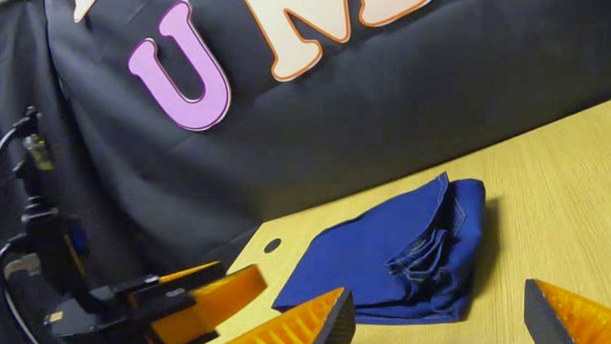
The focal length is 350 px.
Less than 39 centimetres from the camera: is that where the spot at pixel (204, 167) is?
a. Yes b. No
b. No
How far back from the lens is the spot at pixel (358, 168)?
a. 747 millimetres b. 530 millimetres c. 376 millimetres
a. 747 millimetres
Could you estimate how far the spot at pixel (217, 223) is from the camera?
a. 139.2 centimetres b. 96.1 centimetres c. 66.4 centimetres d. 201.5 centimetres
b. 96.1 centimetres
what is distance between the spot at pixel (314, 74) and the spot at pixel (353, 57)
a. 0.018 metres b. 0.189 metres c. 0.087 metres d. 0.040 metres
c. 0.087 metres
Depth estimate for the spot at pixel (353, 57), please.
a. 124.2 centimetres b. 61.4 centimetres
b. 61.4 centimetres
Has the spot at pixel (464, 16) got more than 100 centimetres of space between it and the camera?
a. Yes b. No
b. No
